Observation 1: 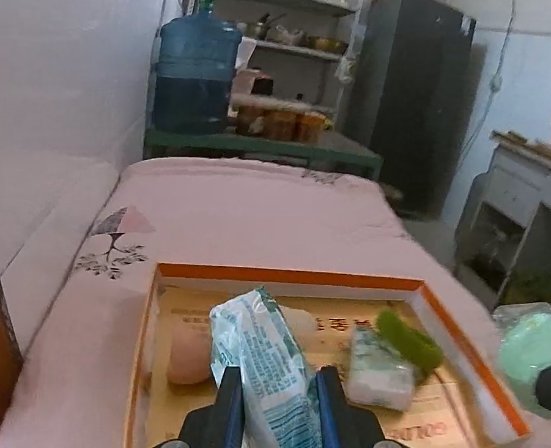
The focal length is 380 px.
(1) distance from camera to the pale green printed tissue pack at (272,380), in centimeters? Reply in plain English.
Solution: Somewhere near 10.6cm.
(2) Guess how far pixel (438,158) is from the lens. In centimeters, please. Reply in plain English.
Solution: About 236.8cm.
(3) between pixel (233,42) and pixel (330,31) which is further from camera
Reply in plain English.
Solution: Pixel (330,31) sits farther back.
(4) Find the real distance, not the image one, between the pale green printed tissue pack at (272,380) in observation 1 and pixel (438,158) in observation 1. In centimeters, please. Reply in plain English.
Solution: Approximately 256.8cm.
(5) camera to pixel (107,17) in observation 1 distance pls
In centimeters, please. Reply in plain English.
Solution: Roughly 46.1cm from the viewpoint.
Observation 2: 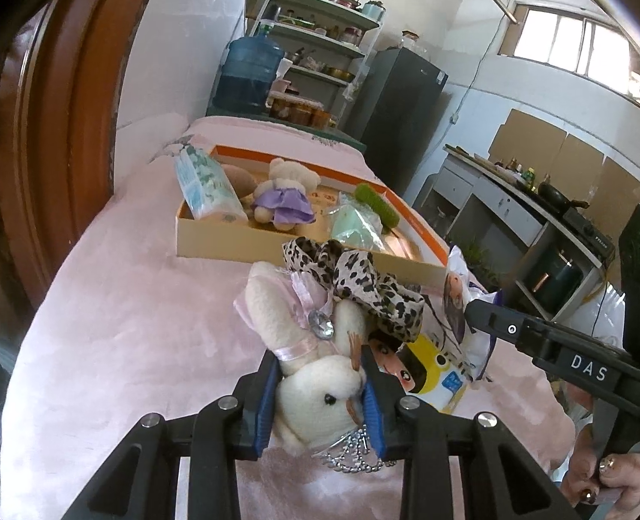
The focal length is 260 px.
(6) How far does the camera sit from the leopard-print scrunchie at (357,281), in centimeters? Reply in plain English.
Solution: Close to 12.5cm.
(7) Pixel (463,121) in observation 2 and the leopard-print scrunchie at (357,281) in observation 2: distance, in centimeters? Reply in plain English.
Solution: Approximately 253.6cm.
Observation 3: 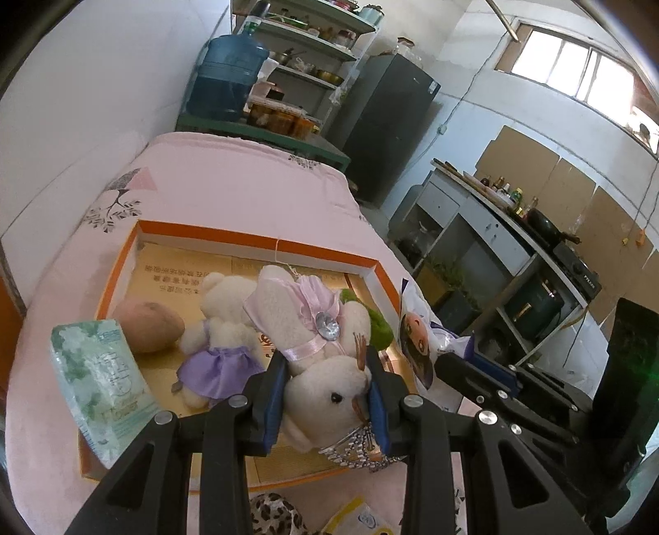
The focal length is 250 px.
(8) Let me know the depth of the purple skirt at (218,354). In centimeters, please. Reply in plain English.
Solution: Depth: 14.5cm.
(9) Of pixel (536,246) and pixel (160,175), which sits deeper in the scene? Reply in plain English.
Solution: Pixel (536,246) is the more distant one.
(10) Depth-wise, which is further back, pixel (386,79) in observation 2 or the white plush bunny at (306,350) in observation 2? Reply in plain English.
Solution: Looks like pixel (386,79) in observation 2.
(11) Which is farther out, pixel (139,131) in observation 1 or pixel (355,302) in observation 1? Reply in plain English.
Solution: Pixel (139,131) in observation 1 is farther.
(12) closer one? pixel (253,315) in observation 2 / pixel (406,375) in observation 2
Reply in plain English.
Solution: That would be pixel (253,315) in observation 2.
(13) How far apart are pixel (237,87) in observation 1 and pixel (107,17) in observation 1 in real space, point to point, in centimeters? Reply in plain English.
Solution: Close to 115.9cm.
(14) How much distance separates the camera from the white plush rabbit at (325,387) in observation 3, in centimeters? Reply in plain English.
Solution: Somewhere near 9.0cm.
